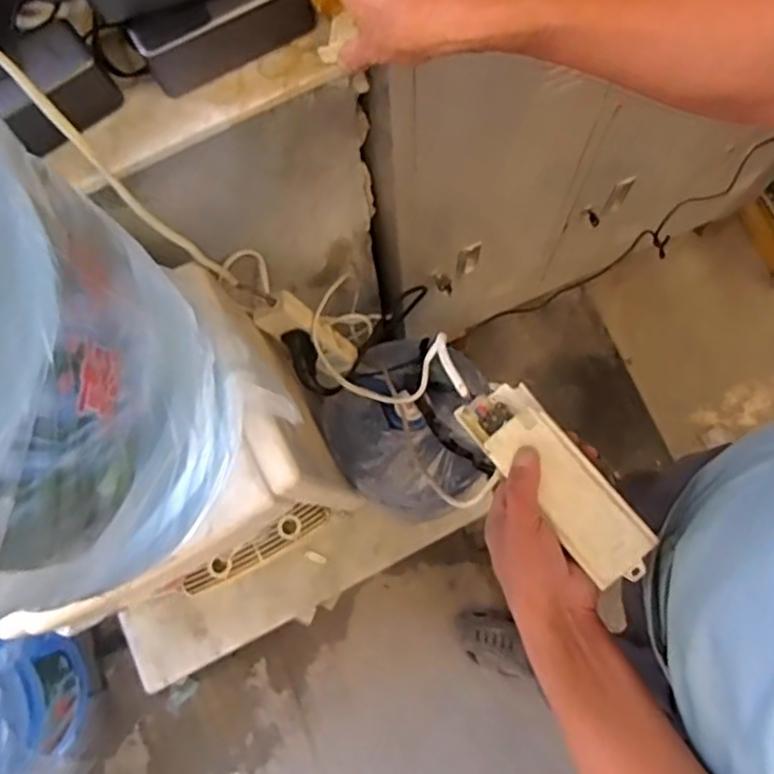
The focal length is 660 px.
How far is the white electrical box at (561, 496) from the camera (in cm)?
50.2
